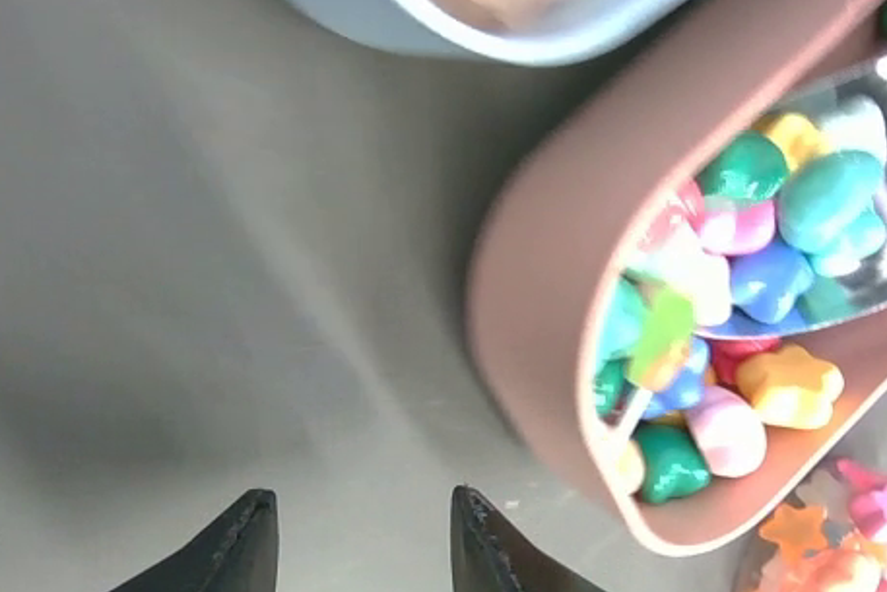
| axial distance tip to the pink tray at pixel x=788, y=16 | 4.7 centimeters |
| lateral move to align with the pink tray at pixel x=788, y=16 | right 6.9 centimeters |
